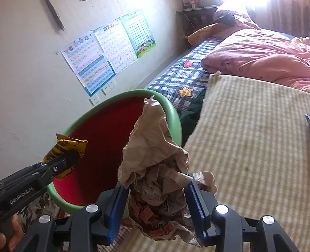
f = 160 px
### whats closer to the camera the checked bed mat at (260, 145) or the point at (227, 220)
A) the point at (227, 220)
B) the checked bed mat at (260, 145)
A)

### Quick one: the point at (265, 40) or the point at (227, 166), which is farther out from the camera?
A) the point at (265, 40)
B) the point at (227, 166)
A)

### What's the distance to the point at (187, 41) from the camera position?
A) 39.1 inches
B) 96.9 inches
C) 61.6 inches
B)

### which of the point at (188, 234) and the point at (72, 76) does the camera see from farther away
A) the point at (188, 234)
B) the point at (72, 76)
B)

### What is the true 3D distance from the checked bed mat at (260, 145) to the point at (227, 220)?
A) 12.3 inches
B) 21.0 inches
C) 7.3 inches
C)

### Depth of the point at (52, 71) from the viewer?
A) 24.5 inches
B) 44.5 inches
B)

